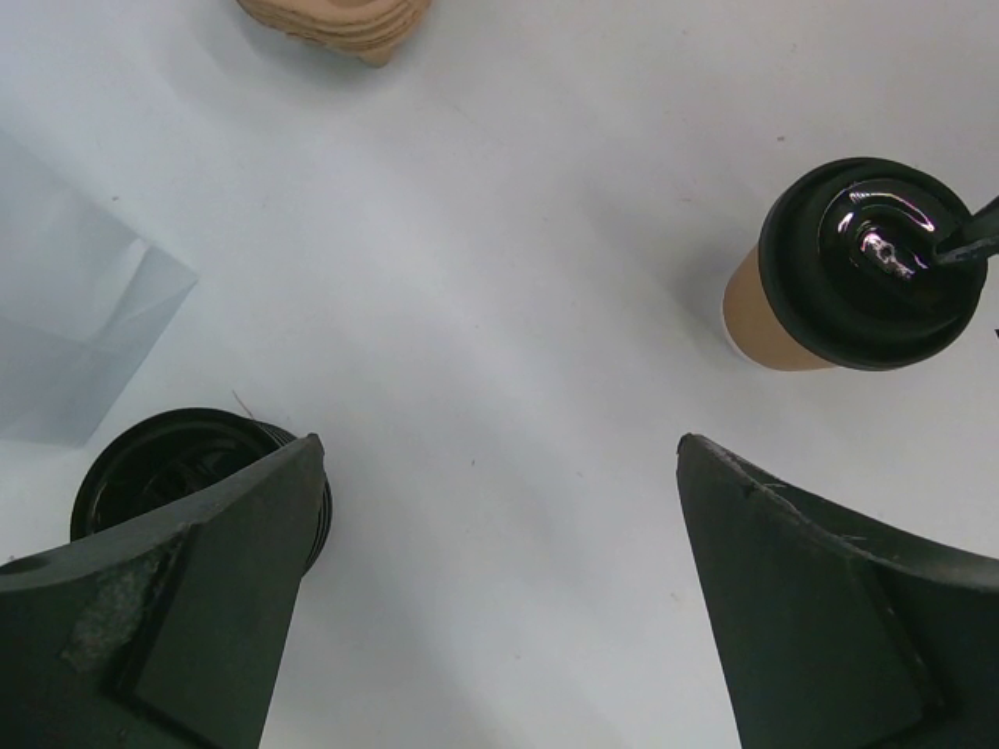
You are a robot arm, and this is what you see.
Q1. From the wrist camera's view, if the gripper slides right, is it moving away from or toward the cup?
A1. Toward

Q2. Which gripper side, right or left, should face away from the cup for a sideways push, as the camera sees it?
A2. Left

